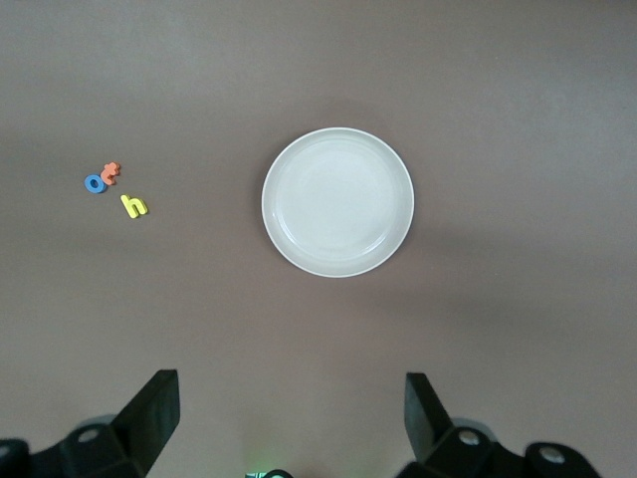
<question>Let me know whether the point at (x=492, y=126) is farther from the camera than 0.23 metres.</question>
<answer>Yes.</answer>
